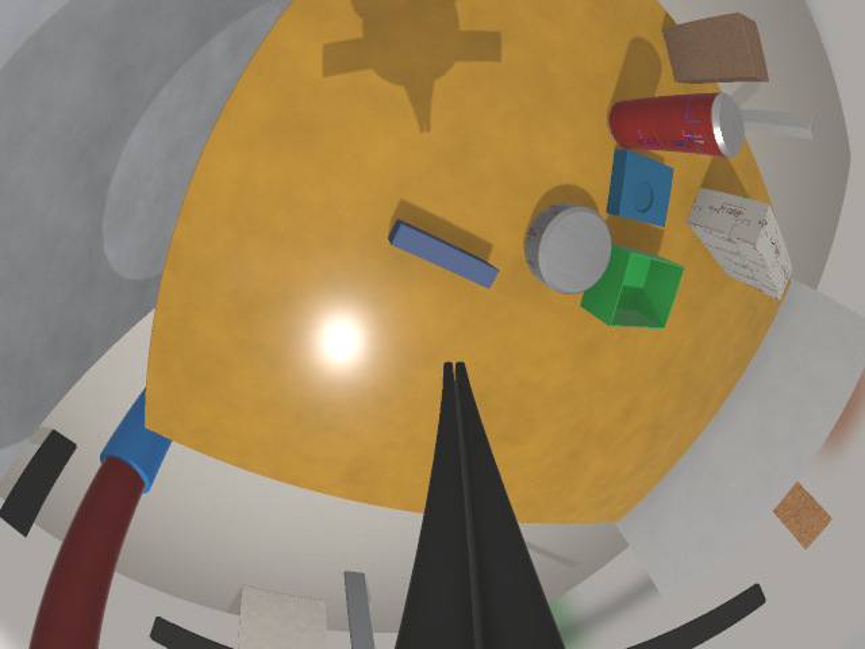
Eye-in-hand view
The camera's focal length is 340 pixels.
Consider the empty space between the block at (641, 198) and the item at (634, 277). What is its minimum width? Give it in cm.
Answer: Around 3.0 cm.
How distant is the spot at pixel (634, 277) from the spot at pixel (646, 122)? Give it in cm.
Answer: Around 18.9 cm.
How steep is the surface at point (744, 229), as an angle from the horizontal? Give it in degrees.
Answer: Around 90 deg.
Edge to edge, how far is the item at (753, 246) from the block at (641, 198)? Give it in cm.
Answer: Around 7.0 cm.
